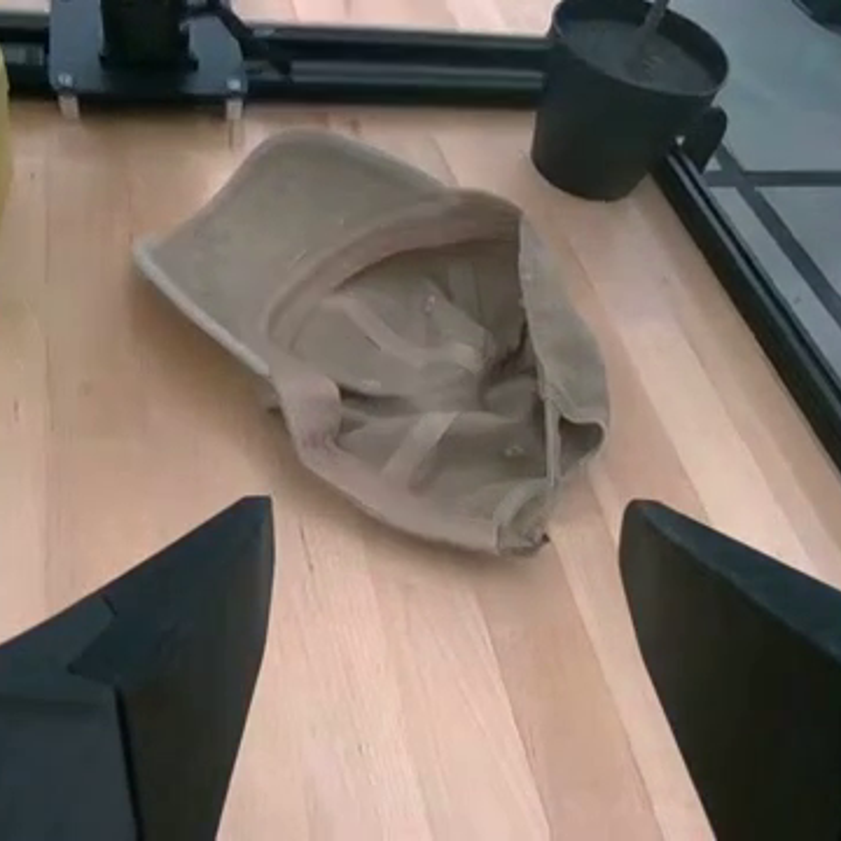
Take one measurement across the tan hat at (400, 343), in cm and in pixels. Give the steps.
Physical span ≈ 15.9 cm
Edge pixels: (292, 435), (533, 232)
Span in the image = sqrt((533 - 292)^2 + (435 - 232)^2) = 315 px
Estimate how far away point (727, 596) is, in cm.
7.9
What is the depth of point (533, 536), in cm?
35.8
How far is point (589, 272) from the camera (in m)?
0.507
